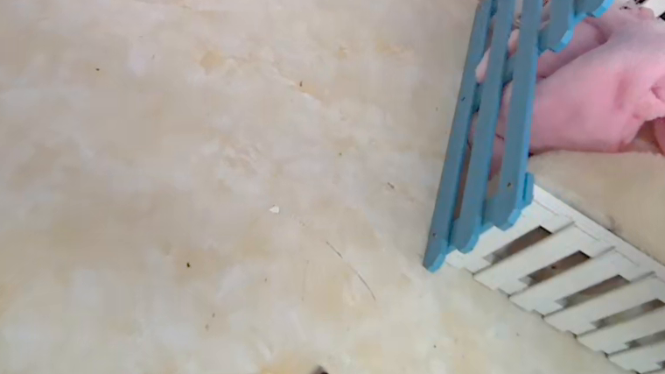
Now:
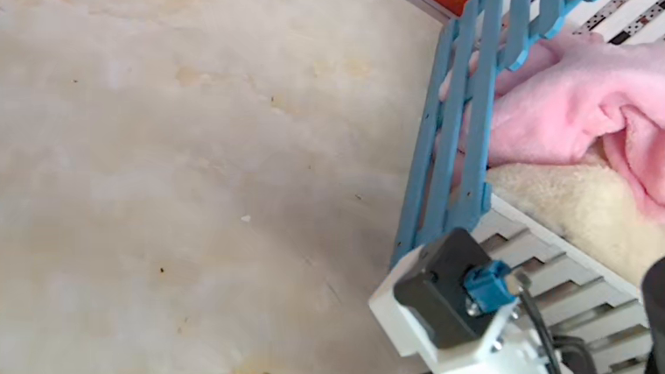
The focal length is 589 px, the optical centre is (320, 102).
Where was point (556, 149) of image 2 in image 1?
[603, 135]
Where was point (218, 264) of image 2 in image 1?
[246, 258]
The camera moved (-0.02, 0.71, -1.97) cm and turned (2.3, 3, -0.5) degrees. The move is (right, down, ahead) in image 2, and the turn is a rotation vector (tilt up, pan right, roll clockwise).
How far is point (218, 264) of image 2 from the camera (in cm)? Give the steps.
In image 1: (246, 258)
Lens distortion: small, but non-square pixels can throw off triangulation
Estimated depth ≈ 37.7 cm
